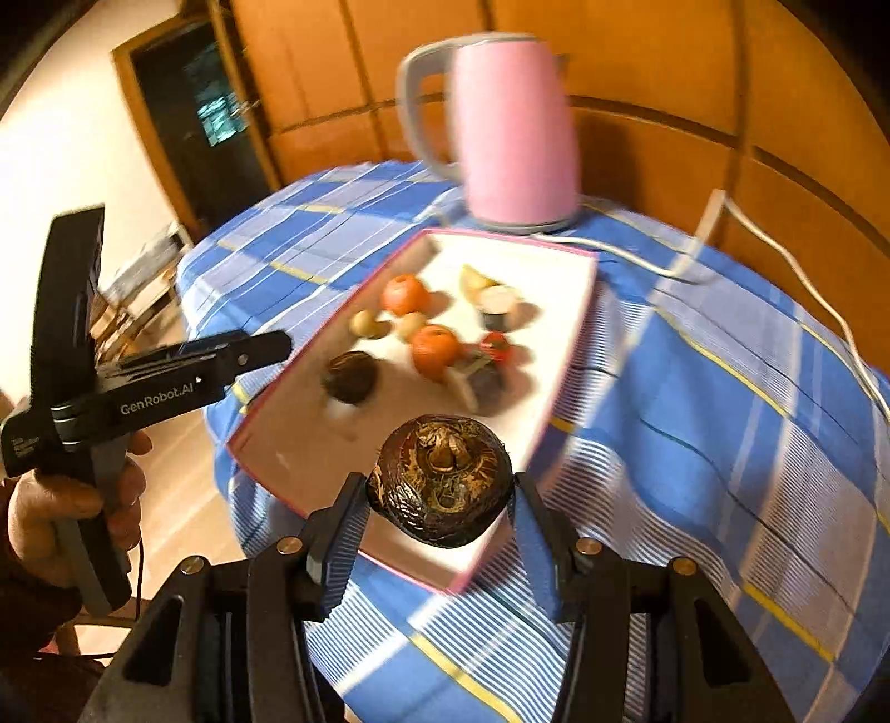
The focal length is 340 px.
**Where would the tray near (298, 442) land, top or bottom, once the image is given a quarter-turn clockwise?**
top

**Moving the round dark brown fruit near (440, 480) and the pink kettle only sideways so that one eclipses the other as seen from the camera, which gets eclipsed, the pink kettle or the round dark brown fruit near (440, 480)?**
the pink kettle

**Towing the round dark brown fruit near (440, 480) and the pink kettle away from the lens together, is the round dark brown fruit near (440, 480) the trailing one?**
yes

